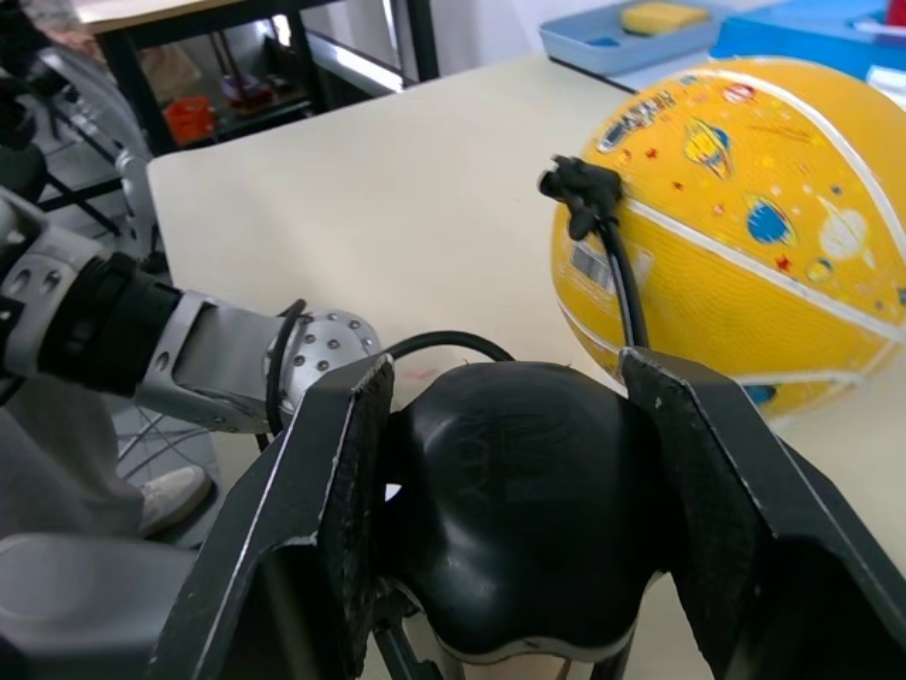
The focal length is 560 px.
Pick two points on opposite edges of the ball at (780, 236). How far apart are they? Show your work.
True size ~ 14.8 cm
Edges: (717, 63), (838, 393)
Size in pixels = sqrt((838 - 717)**2 + (393 - 63)**2) = 351 px
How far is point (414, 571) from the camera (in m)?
0.07
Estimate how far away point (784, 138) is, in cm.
20.1
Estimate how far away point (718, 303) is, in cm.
21.3
